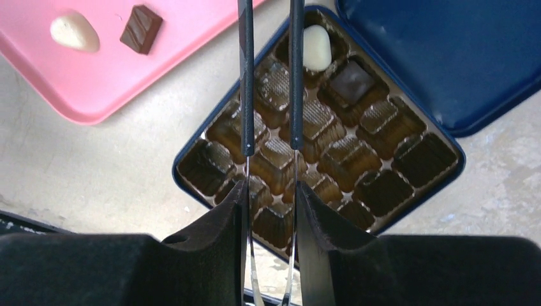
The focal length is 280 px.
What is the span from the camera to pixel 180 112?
273 millimetres

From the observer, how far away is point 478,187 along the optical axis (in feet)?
0.96

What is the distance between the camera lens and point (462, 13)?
0.728 feet

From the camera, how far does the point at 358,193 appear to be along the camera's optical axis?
0.27 metres

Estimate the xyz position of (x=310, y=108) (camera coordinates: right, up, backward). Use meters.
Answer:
(0.031, 0.043, -0.246)

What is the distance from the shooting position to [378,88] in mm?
212

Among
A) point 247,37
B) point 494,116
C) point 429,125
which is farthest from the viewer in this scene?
point 494,116

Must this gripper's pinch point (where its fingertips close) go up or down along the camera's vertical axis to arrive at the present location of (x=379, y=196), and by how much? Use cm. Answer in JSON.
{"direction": "down", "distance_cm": 2.1}

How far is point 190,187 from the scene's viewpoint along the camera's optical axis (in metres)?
0.24

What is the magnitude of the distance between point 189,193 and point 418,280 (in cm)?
23.4

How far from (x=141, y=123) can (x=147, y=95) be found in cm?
3.1

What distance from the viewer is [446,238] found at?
3.4 centimetres

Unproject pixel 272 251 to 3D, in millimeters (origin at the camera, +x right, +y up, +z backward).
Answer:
(-3, -91, -267)

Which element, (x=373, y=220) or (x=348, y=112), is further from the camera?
(x=373, y=220)

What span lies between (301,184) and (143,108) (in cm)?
20.8

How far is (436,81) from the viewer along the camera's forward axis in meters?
0.25

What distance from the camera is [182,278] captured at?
4.4cm

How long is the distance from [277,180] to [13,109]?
0.28 m

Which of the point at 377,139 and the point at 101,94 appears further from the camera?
the point at 101,94

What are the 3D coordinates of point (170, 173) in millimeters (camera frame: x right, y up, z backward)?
(-116, -18, -305)

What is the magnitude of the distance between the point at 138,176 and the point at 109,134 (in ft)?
0.18

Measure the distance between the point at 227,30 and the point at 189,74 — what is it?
5.3 centimetres

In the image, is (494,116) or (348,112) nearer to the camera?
(348,112)

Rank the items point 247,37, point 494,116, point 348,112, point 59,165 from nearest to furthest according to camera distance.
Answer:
point 247,37
point 348,112
point 494,116
point 59,165

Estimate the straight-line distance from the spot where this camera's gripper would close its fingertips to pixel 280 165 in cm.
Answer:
13.1

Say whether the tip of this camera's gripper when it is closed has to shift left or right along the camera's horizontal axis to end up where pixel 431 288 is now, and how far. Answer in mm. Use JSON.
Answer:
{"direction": "right", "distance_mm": 19}

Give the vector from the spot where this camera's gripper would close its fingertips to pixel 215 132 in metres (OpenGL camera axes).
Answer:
(-0.048, 0.036, -0.082)
